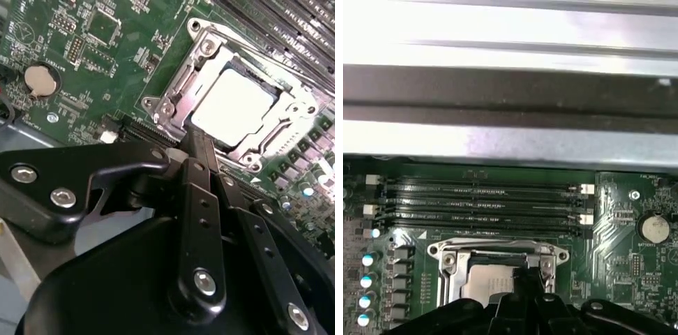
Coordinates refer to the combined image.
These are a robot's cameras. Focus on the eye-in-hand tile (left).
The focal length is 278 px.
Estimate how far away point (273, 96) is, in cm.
17.5
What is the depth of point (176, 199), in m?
0.098
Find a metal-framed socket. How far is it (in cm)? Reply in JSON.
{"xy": [163, 105], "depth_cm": 18.1}
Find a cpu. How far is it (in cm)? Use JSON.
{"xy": [235, 106], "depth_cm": 17.7}
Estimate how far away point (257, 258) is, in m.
0.078
